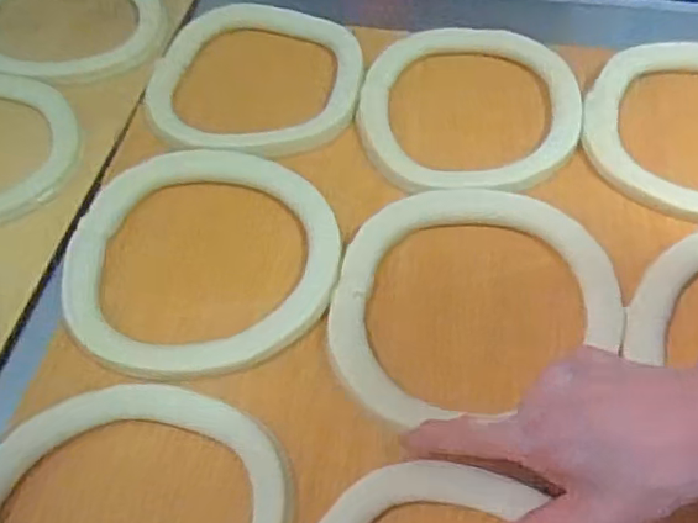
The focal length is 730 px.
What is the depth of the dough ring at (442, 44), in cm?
55.0
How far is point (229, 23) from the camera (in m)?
0.559
